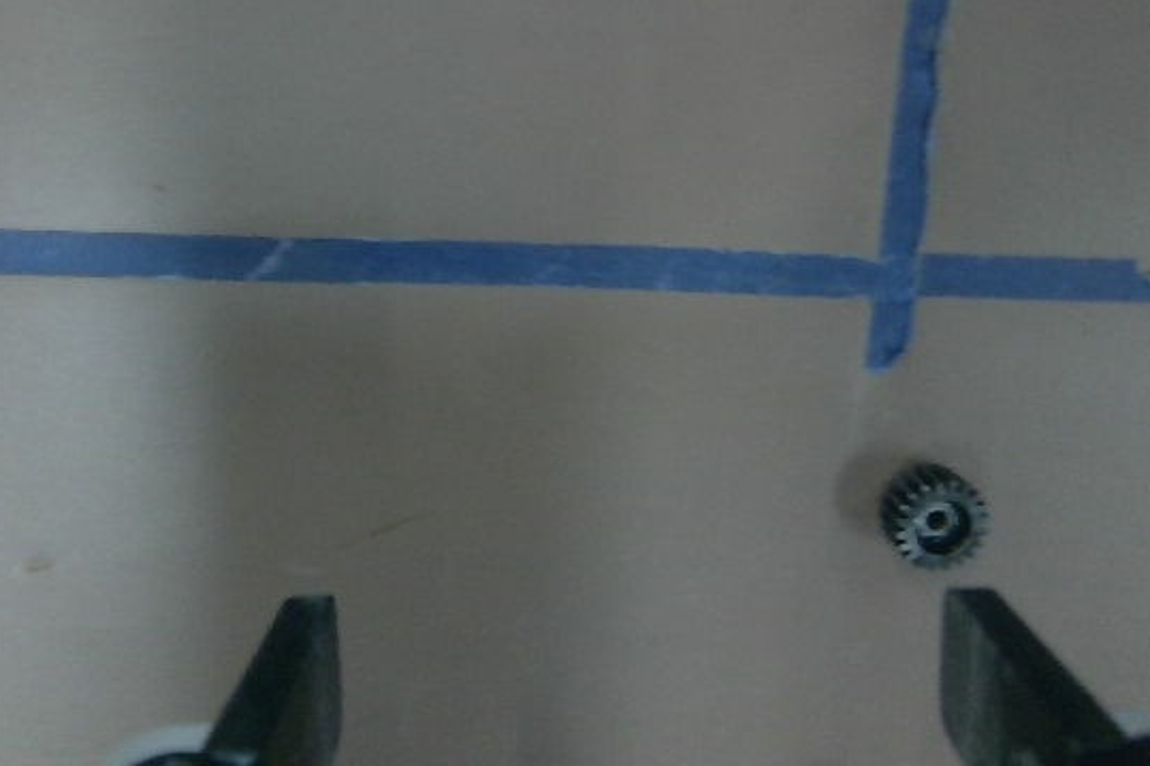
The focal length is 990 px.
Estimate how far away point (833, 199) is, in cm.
21.9
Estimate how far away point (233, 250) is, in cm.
21.8
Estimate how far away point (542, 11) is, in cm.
21.2
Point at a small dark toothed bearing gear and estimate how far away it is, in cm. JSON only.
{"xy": [937, 519], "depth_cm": 22.7}
